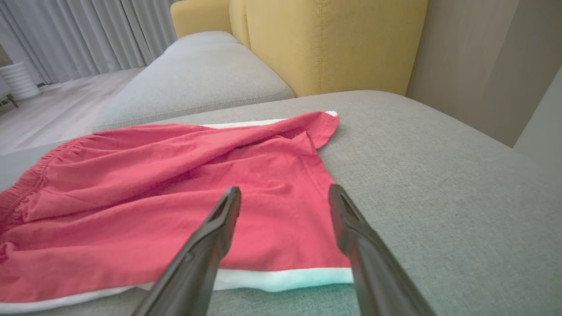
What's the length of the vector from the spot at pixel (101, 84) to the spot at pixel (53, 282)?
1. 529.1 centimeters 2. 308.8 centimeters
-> 2
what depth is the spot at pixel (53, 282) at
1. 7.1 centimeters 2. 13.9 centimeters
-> 2
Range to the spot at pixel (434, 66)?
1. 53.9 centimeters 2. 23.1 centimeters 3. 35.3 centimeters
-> 1
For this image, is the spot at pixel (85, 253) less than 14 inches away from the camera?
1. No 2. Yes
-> 2
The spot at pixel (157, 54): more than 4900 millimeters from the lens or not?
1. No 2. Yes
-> 1
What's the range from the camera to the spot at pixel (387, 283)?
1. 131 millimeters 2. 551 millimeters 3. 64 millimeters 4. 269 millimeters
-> 3
